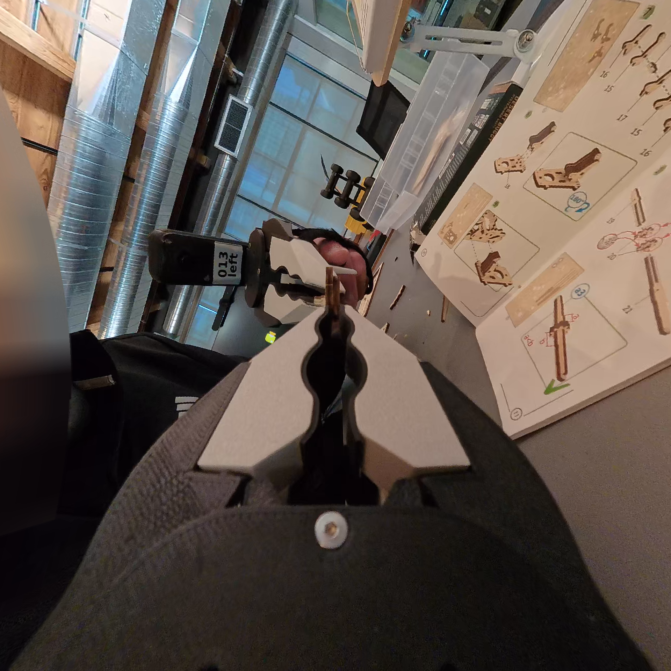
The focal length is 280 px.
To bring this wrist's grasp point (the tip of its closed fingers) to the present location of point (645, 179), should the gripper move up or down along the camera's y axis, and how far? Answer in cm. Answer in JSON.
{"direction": "up", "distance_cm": 5.5}

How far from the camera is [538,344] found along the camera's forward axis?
143 mm

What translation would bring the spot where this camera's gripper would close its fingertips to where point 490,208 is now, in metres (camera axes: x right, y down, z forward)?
(0.102, -0.069, 0.034)

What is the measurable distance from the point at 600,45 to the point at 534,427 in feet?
0.62

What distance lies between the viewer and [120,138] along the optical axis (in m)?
2.38

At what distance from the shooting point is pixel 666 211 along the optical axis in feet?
0.36

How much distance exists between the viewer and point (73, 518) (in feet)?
0.71

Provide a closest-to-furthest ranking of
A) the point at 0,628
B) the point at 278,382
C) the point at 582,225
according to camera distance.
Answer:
the point at 278,382 < the point at 582,225 < the point at 0,628

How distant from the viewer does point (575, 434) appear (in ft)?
0.36

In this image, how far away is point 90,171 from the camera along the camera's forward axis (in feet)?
7.51

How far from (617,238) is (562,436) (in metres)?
0.09

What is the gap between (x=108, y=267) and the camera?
3.49 metres

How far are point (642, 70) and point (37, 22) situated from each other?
3721 millimetres

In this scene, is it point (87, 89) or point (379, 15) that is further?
point (87, 89)

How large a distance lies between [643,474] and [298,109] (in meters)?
5.90

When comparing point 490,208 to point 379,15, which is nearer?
point 490,208

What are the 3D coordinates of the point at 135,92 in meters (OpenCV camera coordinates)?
(-1.655, -2.015, 2.333)

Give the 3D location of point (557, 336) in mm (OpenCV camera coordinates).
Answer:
(106, 0, 134)

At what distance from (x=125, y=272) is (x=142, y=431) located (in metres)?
3.73

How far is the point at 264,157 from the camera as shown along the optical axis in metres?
4.82

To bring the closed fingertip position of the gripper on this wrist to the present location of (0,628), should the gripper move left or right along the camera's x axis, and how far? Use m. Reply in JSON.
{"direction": "left", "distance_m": 0.201}

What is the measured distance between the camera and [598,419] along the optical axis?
10.4 cm

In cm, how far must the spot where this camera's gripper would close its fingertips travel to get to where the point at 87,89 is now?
326.5

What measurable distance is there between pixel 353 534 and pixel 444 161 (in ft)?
2.06

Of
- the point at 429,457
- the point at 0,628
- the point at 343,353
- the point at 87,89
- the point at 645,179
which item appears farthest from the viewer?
the point at 87,89

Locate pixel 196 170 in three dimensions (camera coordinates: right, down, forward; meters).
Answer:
(-2.151, -2.558, 4.370)

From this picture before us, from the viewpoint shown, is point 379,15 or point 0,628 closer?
point 0,628
